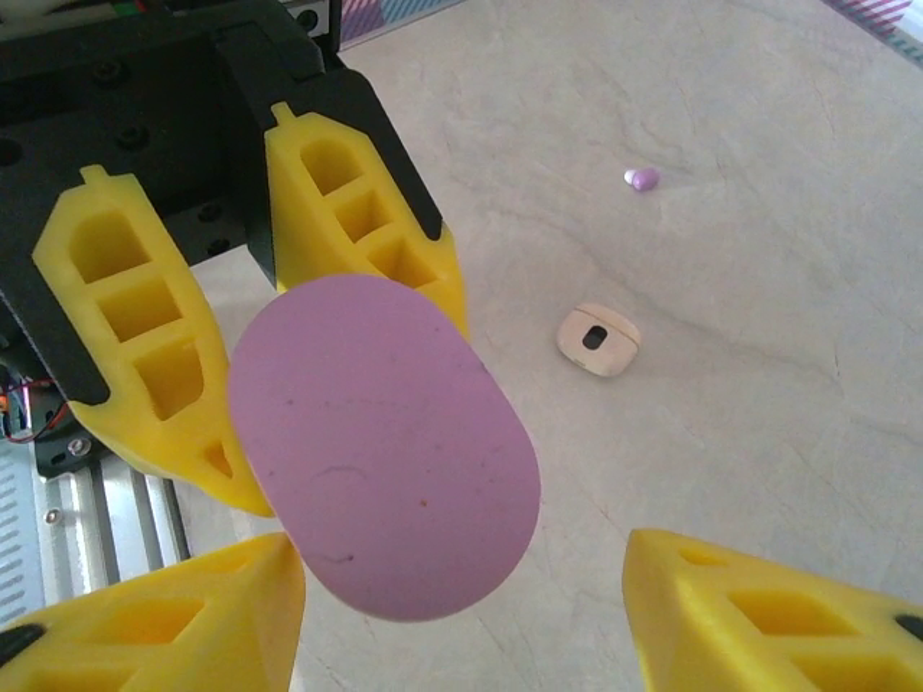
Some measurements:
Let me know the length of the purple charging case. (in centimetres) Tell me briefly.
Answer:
Best guess, 5.8 cm.
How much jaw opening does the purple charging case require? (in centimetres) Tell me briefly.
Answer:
I'd put it at 3.9 cm.
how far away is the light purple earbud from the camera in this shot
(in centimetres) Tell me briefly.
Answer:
46.1 cm.
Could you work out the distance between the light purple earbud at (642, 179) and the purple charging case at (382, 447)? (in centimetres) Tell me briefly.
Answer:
That's roughly 43.6 cm.
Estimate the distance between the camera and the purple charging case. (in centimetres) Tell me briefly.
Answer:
It's roughly 8.7 cm from the lens.
